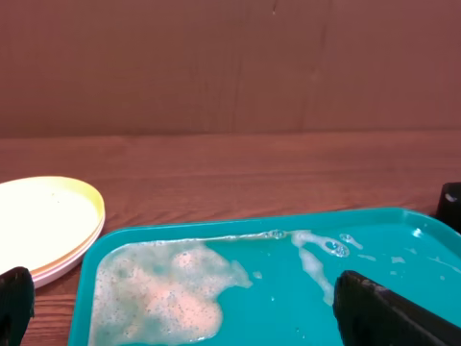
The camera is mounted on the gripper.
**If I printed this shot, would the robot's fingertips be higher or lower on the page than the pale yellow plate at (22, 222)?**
lower

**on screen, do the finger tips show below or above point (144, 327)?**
above

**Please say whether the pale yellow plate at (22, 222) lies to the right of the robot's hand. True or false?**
false

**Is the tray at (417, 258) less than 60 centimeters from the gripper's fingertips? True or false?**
true

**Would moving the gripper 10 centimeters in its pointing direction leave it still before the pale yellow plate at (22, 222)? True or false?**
true

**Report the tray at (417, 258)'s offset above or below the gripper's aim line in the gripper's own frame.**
down: 15.9 centimeters

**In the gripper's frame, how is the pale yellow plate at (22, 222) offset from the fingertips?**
left: 19.5 centimeters / down: 14.4 centimeters / forward: 23.7 centimeters

